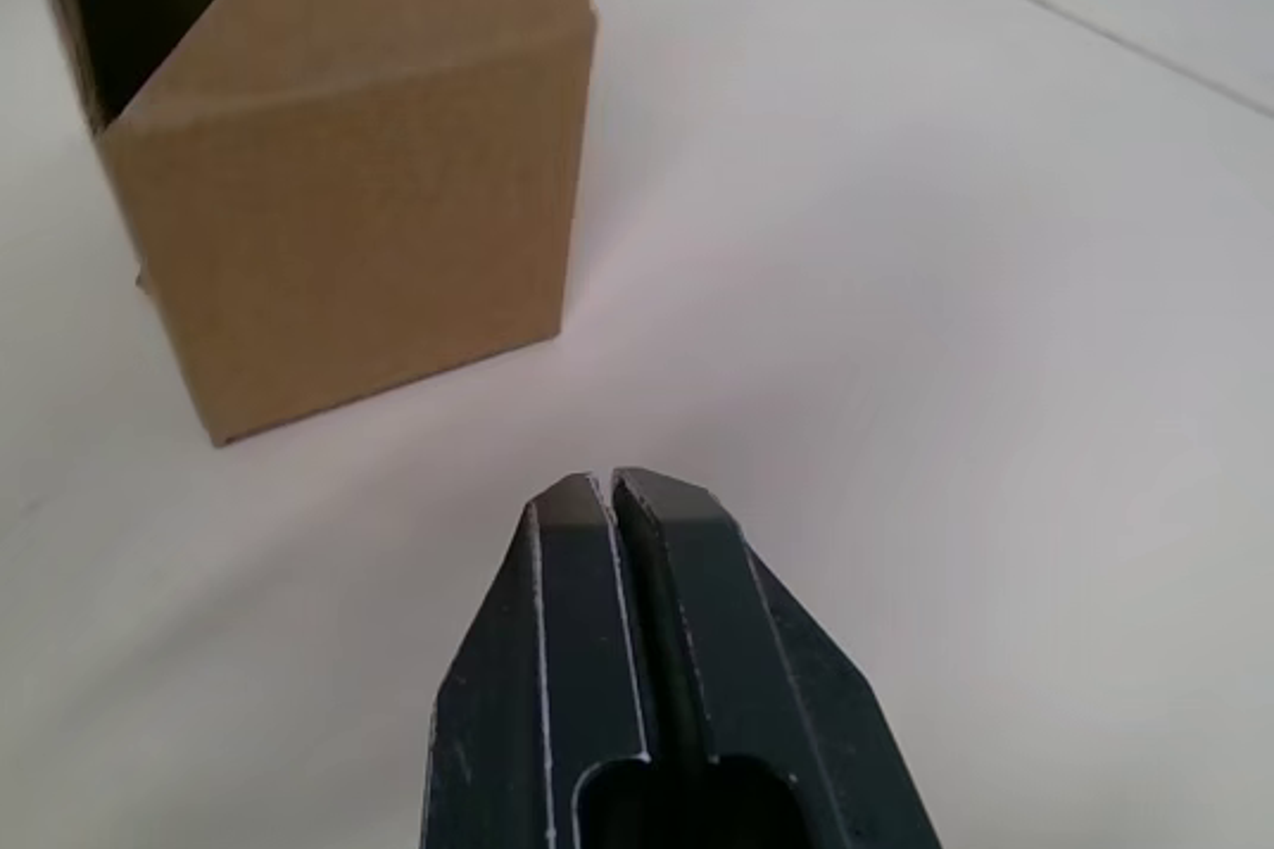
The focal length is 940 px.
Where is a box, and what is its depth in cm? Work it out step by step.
Location: (336, 103)
Opposite edges: (111, 184), (592, 39)
Apparent span = sqrt((592 - 111)^2 + (184 - 39)^2) = 502 px
Physical span: about 6.6 cm
Distance = focal length * physical span / apparent span = 940 * 6.6 / 502 = 12.4 cm
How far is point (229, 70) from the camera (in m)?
0.110
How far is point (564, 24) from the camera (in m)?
0.123
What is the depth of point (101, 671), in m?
0.143
